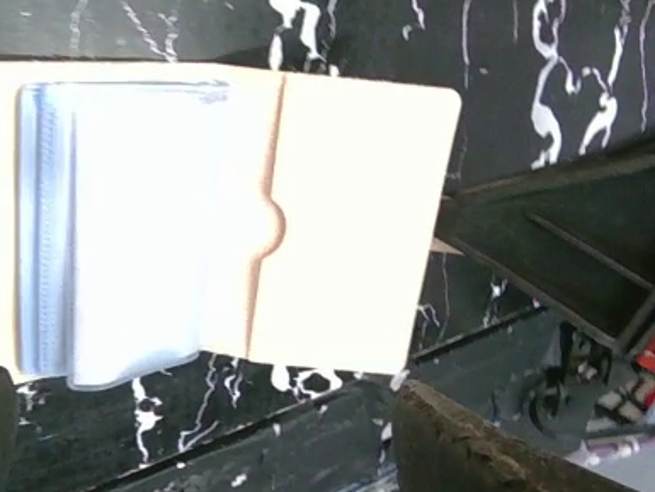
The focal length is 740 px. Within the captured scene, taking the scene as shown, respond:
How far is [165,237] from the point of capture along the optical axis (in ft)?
0.77

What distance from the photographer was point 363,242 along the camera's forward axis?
261 mm

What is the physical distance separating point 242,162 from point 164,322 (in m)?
0.06

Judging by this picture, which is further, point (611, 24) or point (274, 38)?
point (611, 24)

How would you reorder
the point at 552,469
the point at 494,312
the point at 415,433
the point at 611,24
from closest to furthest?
the point at 552,469, the point at 415,433, the point at 611,24, the point at 494,312

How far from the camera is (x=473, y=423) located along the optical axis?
0.364ft

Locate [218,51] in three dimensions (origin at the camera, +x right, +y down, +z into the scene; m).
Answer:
(-0.036, -0.063, 0.242)

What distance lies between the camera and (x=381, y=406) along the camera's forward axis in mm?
372

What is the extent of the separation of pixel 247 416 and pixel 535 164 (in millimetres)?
181

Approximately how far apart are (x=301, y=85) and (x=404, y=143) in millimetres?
39

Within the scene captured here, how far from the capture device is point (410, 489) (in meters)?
0.13

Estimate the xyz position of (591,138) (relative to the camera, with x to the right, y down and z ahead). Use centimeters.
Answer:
(12.8, -5.2, 39.2)

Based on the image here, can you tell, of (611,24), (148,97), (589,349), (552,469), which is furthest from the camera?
(589,349)

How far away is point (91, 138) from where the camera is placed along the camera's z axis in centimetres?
20.9

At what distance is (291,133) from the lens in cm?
24.6

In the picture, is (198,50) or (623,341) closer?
(198,50)

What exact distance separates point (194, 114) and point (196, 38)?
0.085 ft

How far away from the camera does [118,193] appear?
0.721ft

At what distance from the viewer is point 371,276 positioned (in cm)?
26.6

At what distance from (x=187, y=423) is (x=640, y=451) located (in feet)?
1.39

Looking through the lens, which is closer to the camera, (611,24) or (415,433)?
(415,433)

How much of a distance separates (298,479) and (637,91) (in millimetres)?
257

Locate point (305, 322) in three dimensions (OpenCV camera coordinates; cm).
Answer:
(-0.9, 2.8, 26.8)
